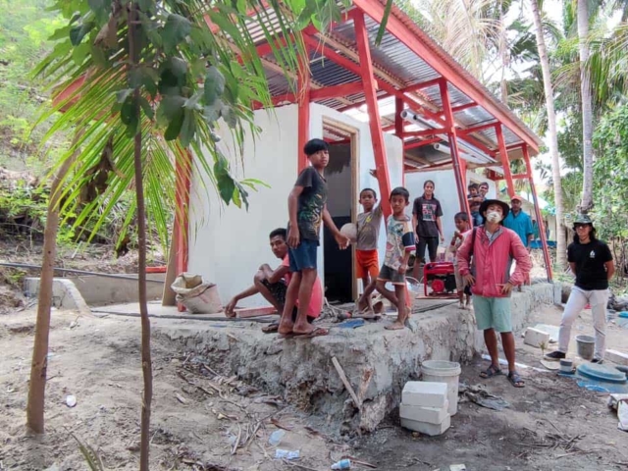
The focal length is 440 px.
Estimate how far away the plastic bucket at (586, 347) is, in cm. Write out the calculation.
Edges: (585, 334), (585, 359)
True size ~ 34.1 cm
Size in the image = 359 - 334 = 25 px
Distance = focal length * true size / size in the image = 440 * 34.1 / 25 = 600.2 cm
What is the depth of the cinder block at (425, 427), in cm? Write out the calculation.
Edges: (400, 425), (450, 422)
True size ~ 39.8 cm
Size in the image = sqrt((450 - 400)**2 + (425 - 422)**2) = 50 px
Distance = focal length * true size / size in the image = 440 * 39.8 / 50 = 350.2 cm
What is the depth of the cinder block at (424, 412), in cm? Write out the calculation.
Edges: (399, 411), (449, 416)
True size ~ 39.7 cm
Size in the image = sqrt((449 - 399)**2 + (416 - 411)**2) = 50 px
Distance = focal length * true size / size in the image = 440 * 39.7 / 50 = 349.4 cm
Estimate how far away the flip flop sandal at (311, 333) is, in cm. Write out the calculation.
Edges: (294, 335), (328, 330)
True size ~ 28.8 cm
Size in the image = sqrt((328 - 294)**2 + (335 - 330)**2) = 34 px
Distance = focal length * true size / size in the image = 440 * 28.8 / 34 = 372.7 cm
